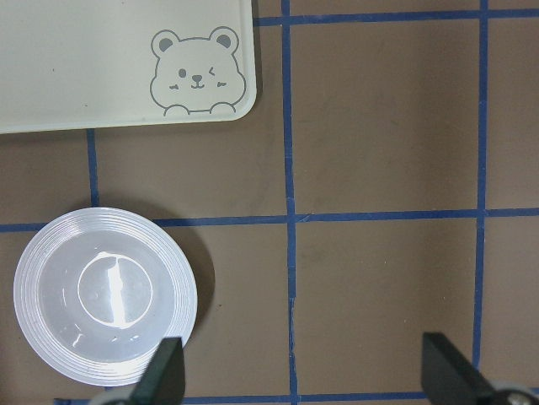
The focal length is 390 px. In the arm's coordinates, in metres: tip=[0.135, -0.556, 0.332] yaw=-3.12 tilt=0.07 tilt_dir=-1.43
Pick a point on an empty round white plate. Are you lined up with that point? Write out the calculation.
Empty round white plate: pixel (29, 295)
Going straight down, the gripper lands at: (284, 238)
Error right in the picture ≈ -0.313 m
Error up in the picture ≈ -0.060 m
Picture right, in the arm's axes = (cos(yaw), sin(yaw)) = (cos(-3.12), sin(-3.12)) = (-1.000, -0.022)
Picture up, in the arm's axes = (-sin(yaw), cos(yaw)) = (0.022, -1.000)
Move = error right × picture right + error up × picture up = -0.313 × (-1.000, -0.022) + (-0.060) × (0.022, -1.000) = (0.312, 0.067) m
Target = tip + move = (0.135, -0.556) + (0.312, 0.067) = (0.447, -0.489) m
Length of the move = √(0.312² + 0.067²) = 0.319 m
Lined up (within 0.02 m)? 0.319 ≥ 0.02, so no
